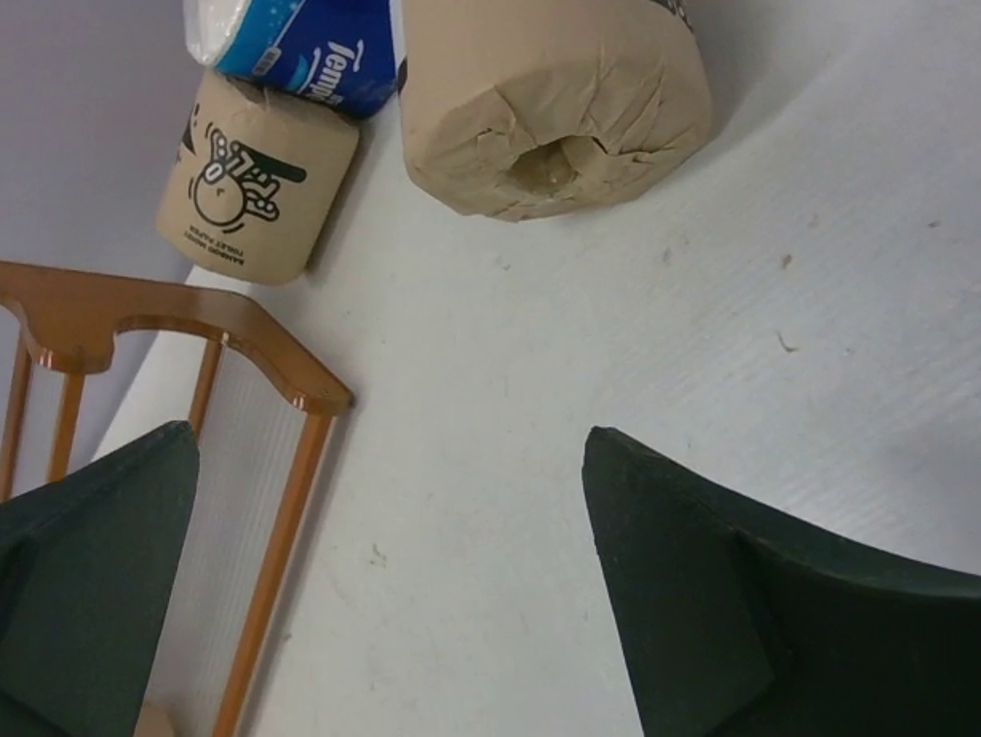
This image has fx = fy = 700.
How far left or right of the fingertips is the roll at (556, 112)? Roughly 52mm to the right for the roll at (556, 112).
Robot self-check: advance 300mm in gripper direction; still short of the roll at (556, 112)? no
